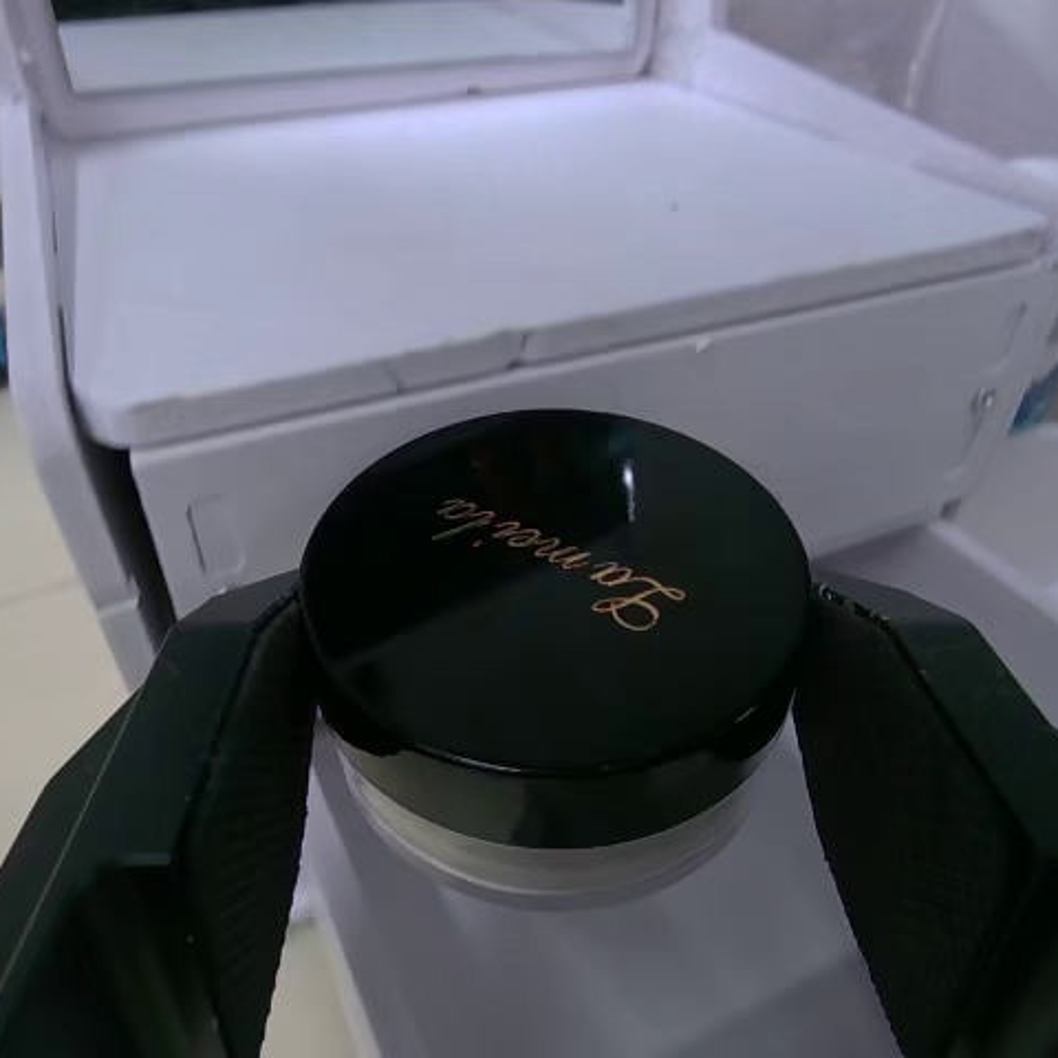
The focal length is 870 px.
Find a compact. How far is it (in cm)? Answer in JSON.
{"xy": [558, 600], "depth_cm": 8.5}
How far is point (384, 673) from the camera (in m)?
0.079
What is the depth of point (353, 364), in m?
0.107
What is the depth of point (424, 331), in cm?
11.2
